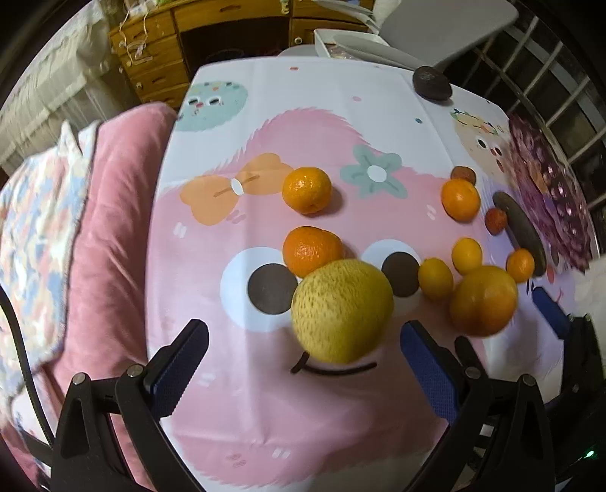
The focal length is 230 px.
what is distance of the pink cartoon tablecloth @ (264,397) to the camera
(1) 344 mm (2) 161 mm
2
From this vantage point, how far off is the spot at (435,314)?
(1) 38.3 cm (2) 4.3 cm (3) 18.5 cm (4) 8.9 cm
3
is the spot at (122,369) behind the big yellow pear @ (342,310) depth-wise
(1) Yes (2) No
1
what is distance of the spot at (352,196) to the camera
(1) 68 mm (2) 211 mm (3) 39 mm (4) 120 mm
2
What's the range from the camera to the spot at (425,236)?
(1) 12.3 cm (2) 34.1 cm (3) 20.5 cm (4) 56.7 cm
3
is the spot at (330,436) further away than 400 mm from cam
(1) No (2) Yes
1
